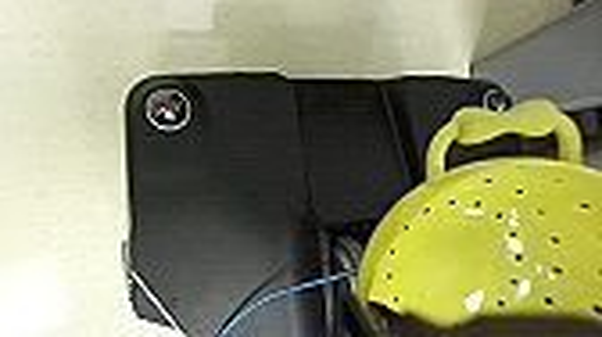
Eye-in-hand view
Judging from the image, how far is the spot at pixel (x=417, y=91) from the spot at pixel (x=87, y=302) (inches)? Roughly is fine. That's roughly 28 inches.
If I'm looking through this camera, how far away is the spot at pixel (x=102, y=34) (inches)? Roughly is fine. The camera is 27 inches from the spot at pixel (x=102, y=34).
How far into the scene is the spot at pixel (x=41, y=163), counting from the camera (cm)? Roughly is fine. Somewhere near 63 centimetres.
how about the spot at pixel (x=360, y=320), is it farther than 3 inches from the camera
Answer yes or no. Yes.
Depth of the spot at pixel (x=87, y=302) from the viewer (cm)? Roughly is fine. The depth is 62 centimetres.
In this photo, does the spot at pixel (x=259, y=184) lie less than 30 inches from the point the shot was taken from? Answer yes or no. Yes.
